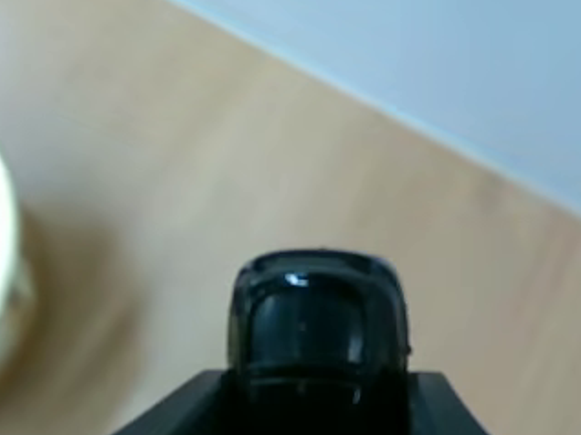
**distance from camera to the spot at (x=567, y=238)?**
30.2 cm

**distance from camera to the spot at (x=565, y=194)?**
30.4 cm

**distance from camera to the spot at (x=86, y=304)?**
33.7 cm

